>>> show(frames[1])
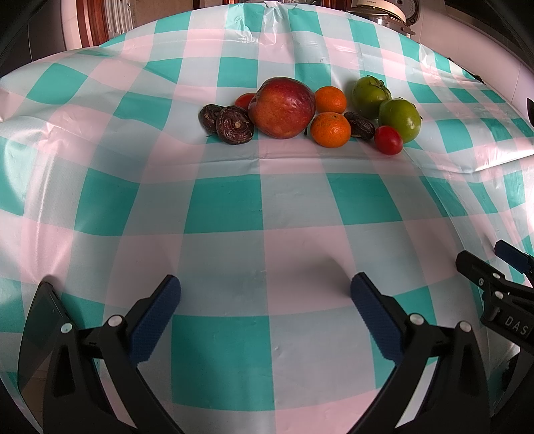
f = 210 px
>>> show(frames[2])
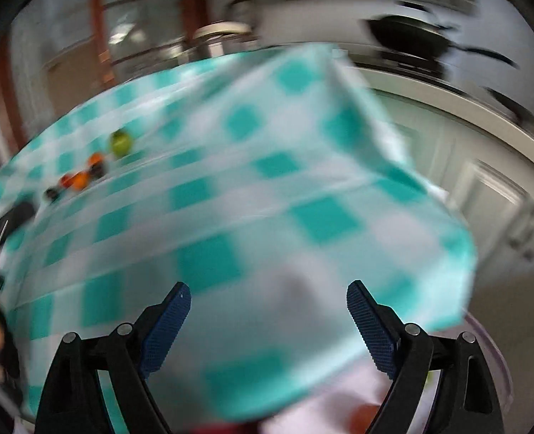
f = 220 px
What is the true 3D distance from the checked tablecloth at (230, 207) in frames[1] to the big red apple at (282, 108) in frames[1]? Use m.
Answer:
The big red apple at (282, 108) in frames[1] lies at a distance from the checked tablecloth at (230, 207) in frames[1] of about 0.098 m.
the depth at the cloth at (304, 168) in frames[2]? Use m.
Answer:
From where the picture was taken, the cloth at (304, 168) in frames[2] is about 0.257 m away.
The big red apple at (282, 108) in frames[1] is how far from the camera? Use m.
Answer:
The distance between the lens and the big red apple at (282, 108) in frames[1] is 0.161 m.
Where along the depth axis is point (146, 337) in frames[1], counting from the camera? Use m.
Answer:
The range from the camera to point (146, 337) in frames[1] is 0.064 m.
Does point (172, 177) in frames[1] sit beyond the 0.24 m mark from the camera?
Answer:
No.
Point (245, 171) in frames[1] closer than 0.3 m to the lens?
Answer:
Yes.
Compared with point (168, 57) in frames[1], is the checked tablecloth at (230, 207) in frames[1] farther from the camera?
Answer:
No.
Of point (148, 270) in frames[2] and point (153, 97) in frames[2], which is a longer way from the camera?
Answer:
Between point (153, 97) in frames[2] and point (148, 270) in frames[2], the one that lies farther from the camera is point (153, 97) in frames[2].
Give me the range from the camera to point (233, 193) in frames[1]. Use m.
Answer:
The depth of point (233, 193) in frames[1] is 0.156 m.
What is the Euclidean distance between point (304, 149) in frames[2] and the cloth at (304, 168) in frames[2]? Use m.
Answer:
From point (304, 149) in frames[2] to the cloth at (304, 168) in frames[2] it is 0.046 m.
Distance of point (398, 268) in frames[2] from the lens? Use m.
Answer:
The distance from the camera to point (398, 268) in frames[2] comes out to 0.146 m.
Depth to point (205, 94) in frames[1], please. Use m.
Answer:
Looking through the camera, point (205, 94) in frames[1] is about 0.225 m away.
